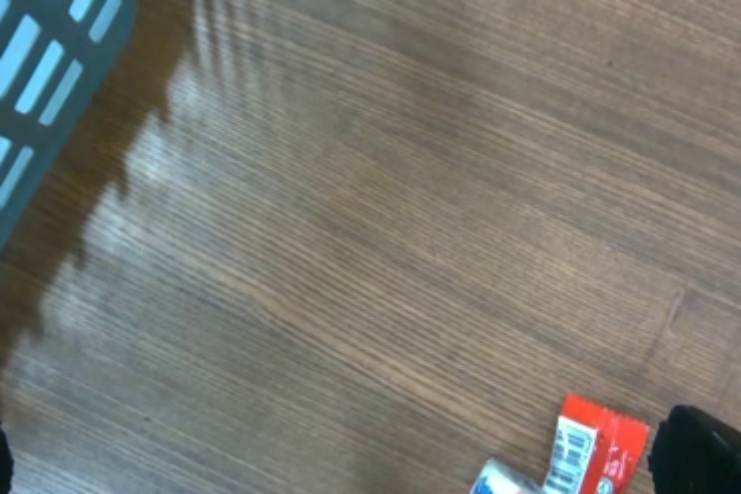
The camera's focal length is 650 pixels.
1. How far forward, along the gripper's axis, is the red stick packet @ (599, 450) from the tips of the jaws, in centimetres?
~12.8 cm.
2. Please report the left/right offset of the red stick packet @ (599, 450) from the gripper. Answer in centimetres.
Right: 11.0 cm.
3. vertical offset, wrist-cam image, gripper line to the red stick packet @ (599, 450)
Answer in centimetres.
Down: 13.4 cm.
